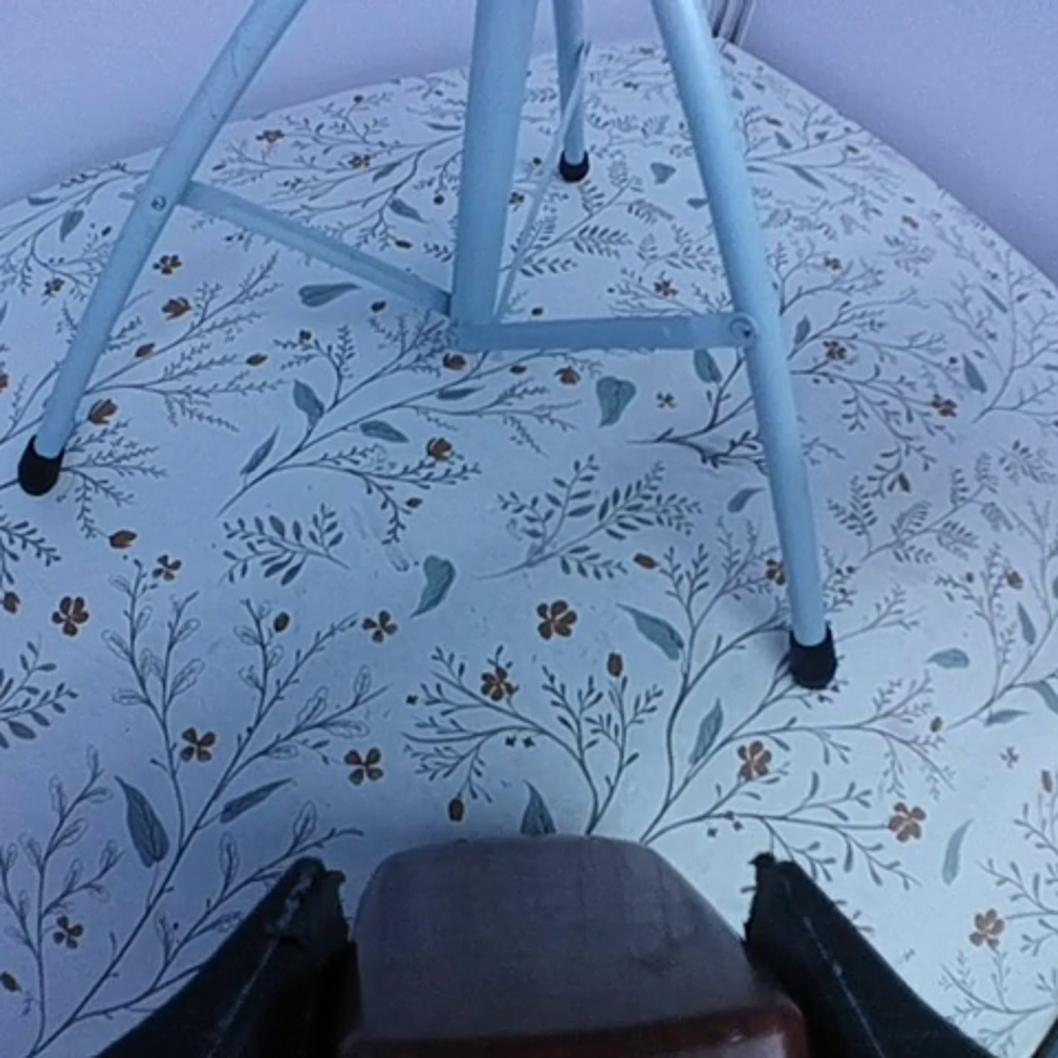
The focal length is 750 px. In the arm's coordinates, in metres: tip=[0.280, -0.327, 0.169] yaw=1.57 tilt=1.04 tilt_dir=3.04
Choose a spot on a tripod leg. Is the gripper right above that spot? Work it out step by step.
Tripod leg: pixel (702, 89)
Going straight down, the gripper lands at: (465, 933)
Gap right in the image ≈ 0.035 m
Gap up in the image ≈ 0.179 m
Image right, in the arm's axes = (cos(yaw), sin(yaw)) = (cos(1.57), sin(1.57)) = (0.001, 1.000)
Image up, in the arm's axes = (-sin(yaw), cos(yaw)) = (-1.000, 0.001)
Move = gap right × image right + gap up × image up = 0.035 × (0.001, 1.000) + 0.179 × (-1.000, 0.001) = (-0.179, 0.035) m
New position = tip + move = (0.280, -0.327) + (-0.179, 0.035) = (0.101, -0.292) m
Length of the move = √((-0.179)² + 0.035²) = 0.182 m
Lined up (within 0.02 m)? 0.182 ≥ 0.02, so no
